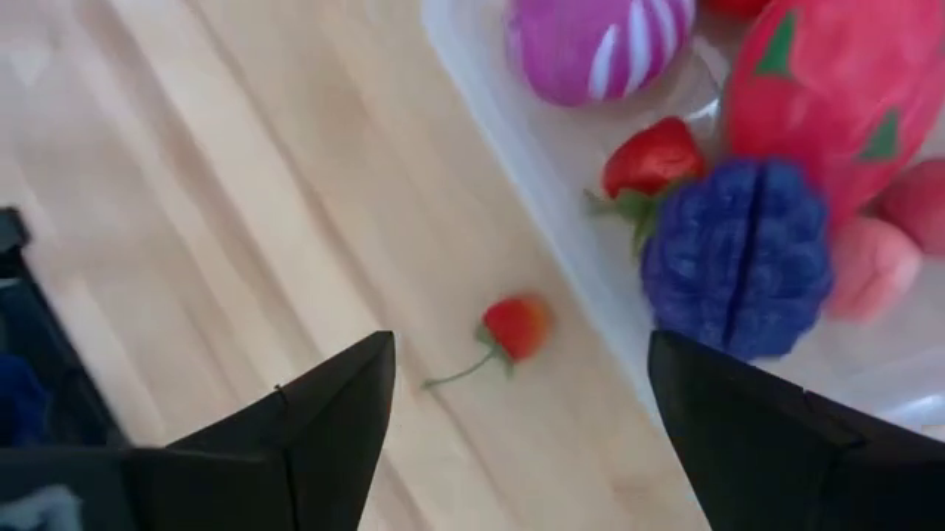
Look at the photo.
- claw tip to the small strawberry distance: 0.074 m
- the striped magenta ball offset from gripper (L/R): right by 0.023 m
- Camera frame vertical offset sign from the gripper's centerline for the striped magenta ball: up
